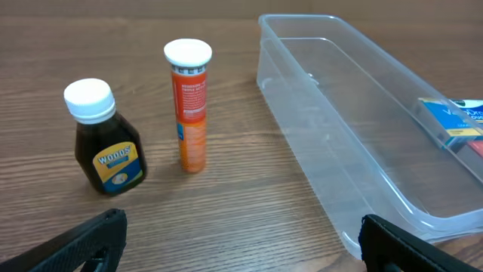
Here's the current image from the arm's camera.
With the bottle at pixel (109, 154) as reference, answer right or left: where is the container at pixel (343, 93) in the image?
=> Right.
What depth direction, closer to the camera or farther from it, takes the container at pixel (343, 93) to the bottle?
=> Closer.
Image-space vertical direction needed to move the container at pixel (343, 93) onto the bottle: up or down?
=> Down.
